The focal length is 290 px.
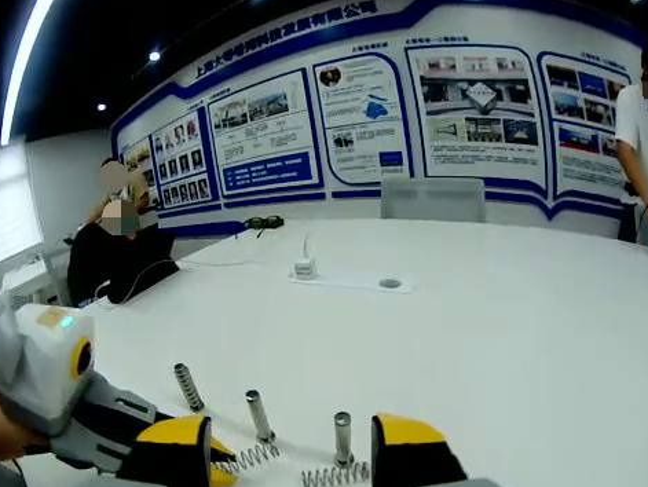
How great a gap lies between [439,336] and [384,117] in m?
2.04

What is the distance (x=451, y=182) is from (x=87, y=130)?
507.4 cm

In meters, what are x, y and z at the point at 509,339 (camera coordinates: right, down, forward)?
(0.248, 0.114, 0.308)

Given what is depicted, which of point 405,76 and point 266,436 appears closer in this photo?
point 266,436

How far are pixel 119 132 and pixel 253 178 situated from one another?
2.89 metres

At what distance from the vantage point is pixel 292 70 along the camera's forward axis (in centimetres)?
219.6

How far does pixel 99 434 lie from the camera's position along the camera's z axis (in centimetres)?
11.2

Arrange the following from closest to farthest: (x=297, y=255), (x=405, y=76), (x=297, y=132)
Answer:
(x=297, y=255) → (x=405, y=76) → (x=297, y=132)

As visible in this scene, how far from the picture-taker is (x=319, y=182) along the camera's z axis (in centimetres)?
245.7

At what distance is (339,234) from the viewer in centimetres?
92.8

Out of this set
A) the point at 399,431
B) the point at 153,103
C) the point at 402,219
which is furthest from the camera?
the point at 153,103

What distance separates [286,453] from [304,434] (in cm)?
2.6

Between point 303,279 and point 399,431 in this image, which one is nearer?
point 399,431

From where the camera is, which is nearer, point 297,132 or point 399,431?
point 399,431

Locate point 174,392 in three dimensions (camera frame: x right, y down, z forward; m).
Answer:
(-0.175, 0.173, 0.273)

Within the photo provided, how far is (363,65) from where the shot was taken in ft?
6.39

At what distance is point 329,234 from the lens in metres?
0.94

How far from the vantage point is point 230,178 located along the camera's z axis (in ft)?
9.35

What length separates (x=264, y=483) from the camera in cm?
16.4

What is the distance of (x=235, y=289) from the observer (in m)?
0.57

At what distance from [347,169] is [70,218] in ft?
13.27

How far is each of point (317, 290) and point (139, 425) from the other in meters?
0.40

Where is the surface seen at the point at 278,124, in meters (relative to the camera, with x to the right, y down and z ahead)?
(-0.380, -1.081, 2.429)
